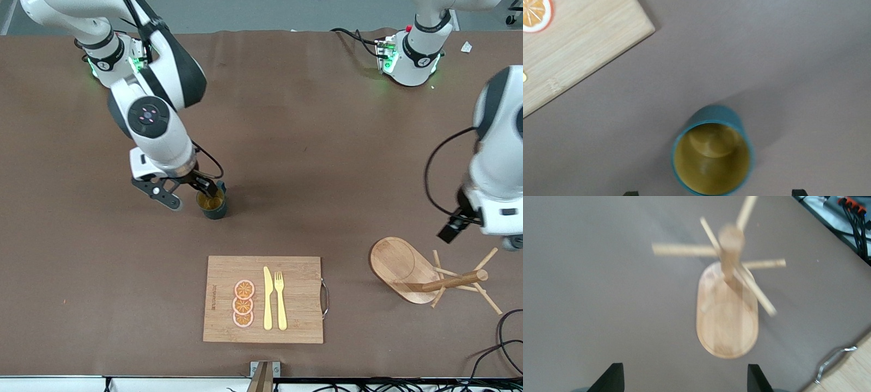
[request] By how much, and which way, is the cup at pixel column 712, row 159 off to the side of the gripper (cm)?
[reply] 1.5 centimeters to the left
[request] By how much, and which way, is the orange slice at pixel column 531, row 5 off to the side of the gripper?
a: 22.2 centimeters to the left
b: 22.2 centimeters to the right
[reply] a
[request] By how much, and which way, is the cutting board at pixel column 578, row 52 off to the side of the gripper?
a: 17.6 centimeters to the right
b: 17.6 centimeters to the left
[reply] b
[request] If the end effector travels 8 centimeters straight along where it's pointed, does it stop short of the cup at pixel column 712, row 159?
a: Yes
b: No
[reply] a
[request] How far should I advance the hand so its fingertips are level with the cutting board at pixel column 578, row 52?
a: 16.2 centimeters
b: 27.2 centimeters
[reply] a
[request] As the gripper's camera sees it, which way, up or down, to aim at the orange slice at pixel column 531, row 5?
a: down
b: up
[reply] b
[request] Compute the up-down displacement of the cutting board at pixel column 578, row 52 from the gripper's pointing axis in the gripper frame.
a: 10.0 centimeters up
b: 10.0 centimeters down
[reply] a
